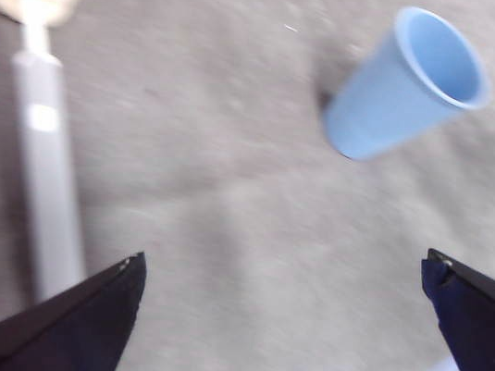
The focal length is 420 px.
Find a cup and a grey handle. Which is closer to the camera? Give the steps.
Cup: pixel (423, 77), depth ~ 26.2 cm
Grey handle: pixel (53, 212), depth ~ 22.4 cm
Compare the depths: 22.4 < 26.2
Answer: grey handle
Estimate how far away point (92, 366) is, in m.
0.102
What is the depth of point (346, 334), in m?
0.283
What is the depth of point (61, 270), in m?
0.214
